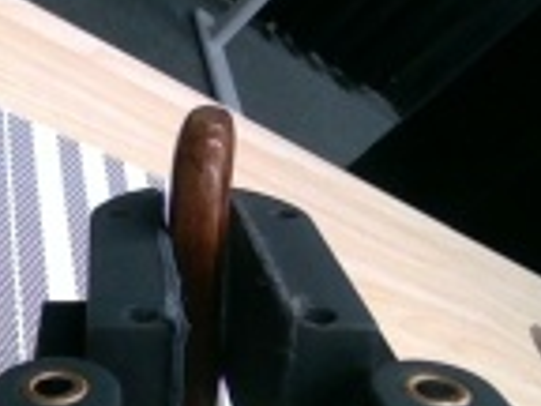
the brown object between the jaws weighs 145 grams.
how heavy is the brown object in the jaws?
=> 145 grams
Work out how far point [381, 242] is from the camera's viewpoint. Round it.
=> 48 centimeters
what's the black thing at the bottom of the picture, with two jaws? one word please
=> gripper
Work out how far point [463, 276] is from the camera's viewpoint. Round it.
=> 54 centimeters
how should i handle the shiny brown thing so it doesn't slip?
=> grip it firmly but gently
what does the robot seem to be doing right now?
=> it's holding a brown, rounded object between its gripper jaws above a table.
